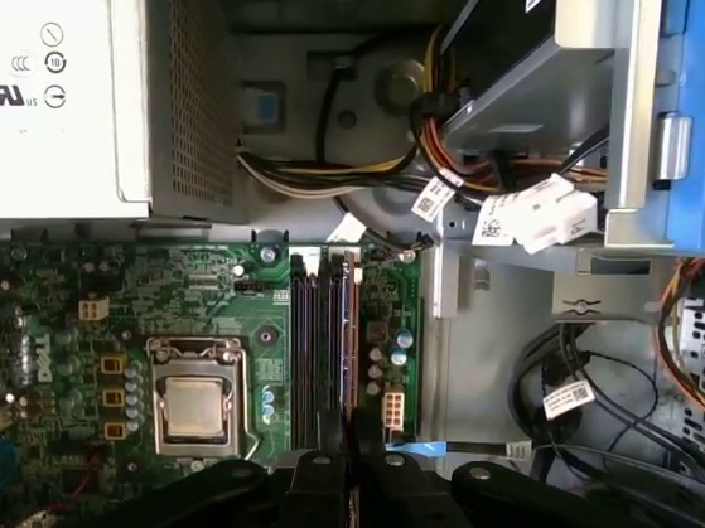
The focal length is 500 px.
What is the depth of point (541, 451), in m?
0.252
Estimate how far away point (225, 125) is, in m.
0.211
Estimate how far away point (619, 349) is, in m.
0.278
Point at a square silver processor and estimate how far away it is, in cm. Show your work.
Location: (196, 400)
Opposite edges: (194, 377), (194, 436)
Size in the image = 436 - 377 = 59 px
Actual size ≈ 3.3 cm
Depth = focal length × actual size / size in the image = 500 × 3.3 / 59 = 28.0 cm
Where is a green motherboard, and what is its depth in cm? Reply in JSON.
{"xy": [134, 358], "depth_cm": 26.8}
